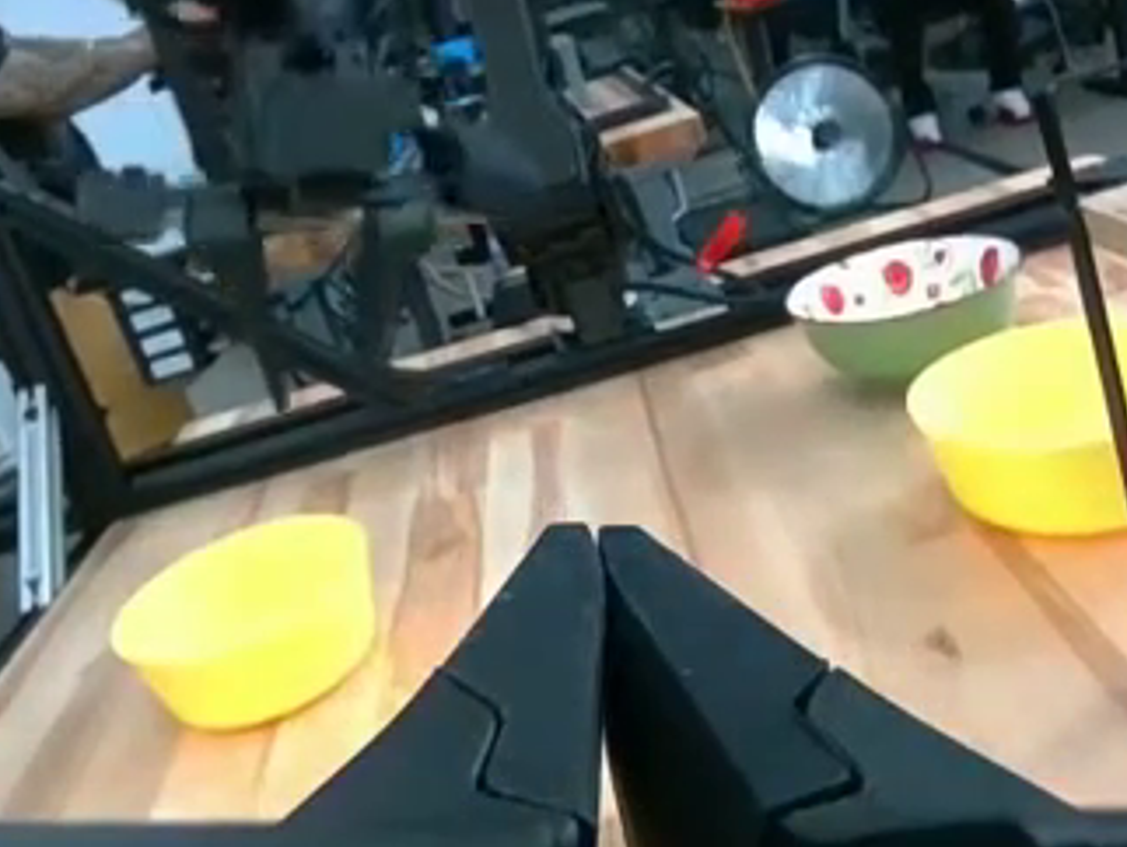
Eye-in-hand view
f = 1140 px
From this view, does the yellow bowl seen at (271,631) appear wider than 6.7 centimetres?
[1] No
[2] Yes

2

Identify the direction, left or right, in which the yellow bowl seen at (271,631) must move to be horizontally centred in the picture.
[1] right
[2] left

1

